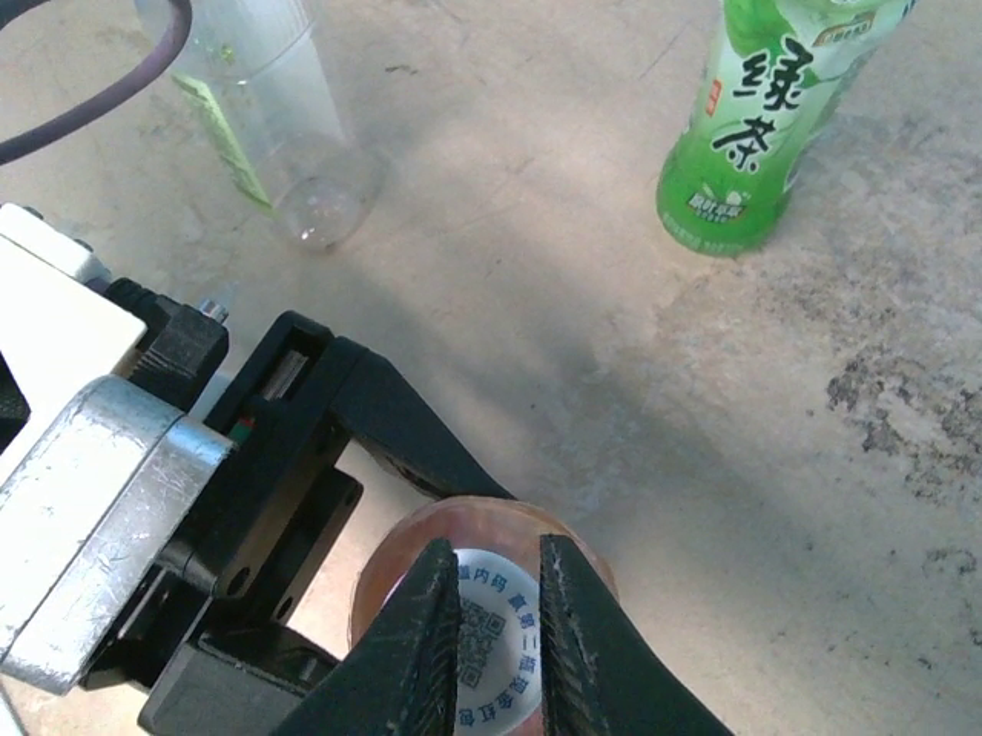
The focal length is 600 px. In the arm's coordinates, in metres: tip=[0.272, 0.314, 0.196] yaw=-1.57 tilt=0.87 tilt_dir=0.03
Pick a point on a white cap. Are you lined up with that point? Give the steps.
White cap: at (499, 663)
Where the gripper would land if lowered vertically: (502, 572)
Gap right in the picture ≈ 0.000 m
Gap up in the picture ≈ -0.014 m
Picture right, in the arm's axes = (cos(yaw), sin(yaw)) = (cos(-1.57), sin(-1.57)) = (0.001, -1.000)
Picture up, in the arm's axes = (-sin(yaw), cos(yaw)) = (1.000, 0.001)
Move = gap right × picture right + gap up × picture up = 0.000 × (0.001, -1.000) + (-0.014) × (1.000, 0.001) = (-0.014, 0.000) m
New position = tip + move = (0.272, 0.314) + (-0.014, 0.000) = (0.258, 0.314) m
Distance to move = √((-0.014)² + 0.000²) = 0.014 m
Lined up (within 0.02 m)? 0.014 < 0.02, so yes
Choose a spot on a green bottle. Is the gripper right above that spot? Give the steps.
Green bottle: at (786, 60)
Where the gripper would land if lowered vertically: (502, 572)
Gap right in the picture ≈ 0.102 m
Gap up in the picture ≈ 0.176 m
Picture right, in the arm's axes = (cos(yaw), sin(yaw)) = (cos(-1.57), sin(-1.57)) = (0.001, -1.000)
Picture up, in the arm's axes = (-sin(yaw), cos(yaw)) = (1.000, 0.001)
Move = gap right × picture right + gap up × picture up = 0.102 × (0.001, -1.000) + 0.176 × (1.000, 0.001) = (0.176, -0.102) m
New position = tip + move = (0.272, 0.314) + (0.176, -0.102) = (0.448, 0.212) m
Distance to move = √(0.176² + (-0.102)²) = 0.203 m
Lined up (within 0.02 m)? 0.203 ≥ 0.02, so no
